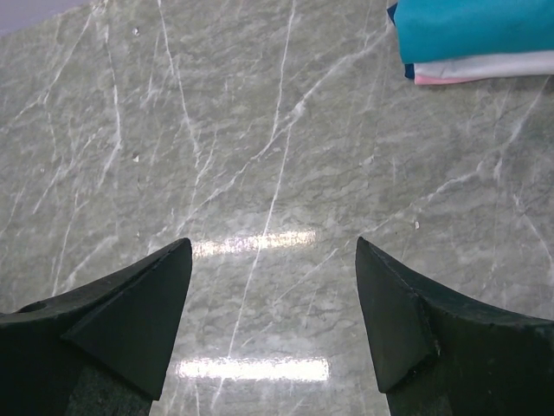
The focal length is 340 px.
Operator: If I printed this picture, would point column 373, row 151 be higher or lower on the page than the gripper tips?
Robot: In the picture, point column 373, row 151 appears higher than the gripper tips.
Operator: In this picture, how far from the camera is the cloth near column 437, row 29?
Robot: The camera is 28.1 cm from the cloth near column 437, row 29.
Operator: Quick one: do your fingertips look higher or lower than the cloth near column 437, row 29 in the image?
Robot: In the image, the fingertips appear lower than the cloth near column 437, row 29.
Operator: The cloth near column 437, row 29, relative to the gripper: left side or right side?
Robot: It's right for the cloth near column 437, row 29.
